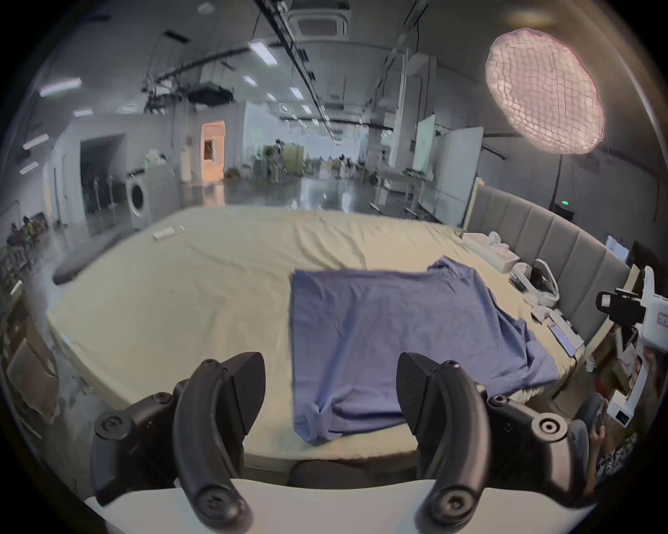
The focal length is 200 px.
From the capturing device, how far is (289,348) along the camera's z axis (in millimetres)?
296

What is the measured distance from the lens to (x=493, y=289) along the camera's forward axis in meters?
0.554

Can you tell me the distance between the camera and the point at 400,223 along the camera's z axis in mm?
1023

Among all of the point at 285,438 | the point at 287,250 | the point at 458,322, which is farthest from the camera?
the point at 287,250

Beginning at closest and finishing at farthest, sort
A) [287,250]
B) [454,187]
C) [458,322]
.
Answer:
[458,322], [287,250], [454,187]

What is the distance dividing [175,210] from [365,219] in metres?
2.615

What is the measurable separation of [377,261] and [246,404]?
55.9cm

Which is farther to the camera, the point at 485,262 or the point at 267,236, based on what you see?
the point at 485,262

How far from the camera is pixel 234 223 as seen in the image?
714 millimetres

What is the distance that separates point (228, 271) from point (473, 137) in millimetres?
3478

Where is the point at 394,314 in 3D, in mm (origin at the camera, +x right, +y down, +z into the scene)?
(126, 97, 391)

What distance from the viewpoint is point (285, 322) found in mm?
340

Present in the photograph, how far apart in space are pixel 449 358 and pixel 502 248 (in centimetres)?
83.5

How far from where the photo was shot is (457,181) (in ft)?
8.643

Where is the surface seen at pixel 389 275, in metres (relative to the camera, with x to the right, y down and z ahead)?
(0.149, 0.021, 0.520)

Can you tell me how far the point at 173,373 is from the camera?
0.203 metres

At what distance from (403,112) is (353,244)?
19.466 ft

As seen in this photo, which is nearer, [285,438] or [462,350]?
[285,438]

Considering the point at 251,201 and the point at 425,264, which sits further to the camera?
the point at 251,201

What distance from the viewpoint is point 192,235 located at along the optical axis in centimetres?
58.5

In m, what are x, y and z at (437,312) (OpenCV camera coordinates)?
(0.243, 0.104, 0.420)

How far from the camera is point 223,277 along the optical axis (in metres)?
0.419

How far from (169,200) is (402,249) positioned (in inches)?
109.55
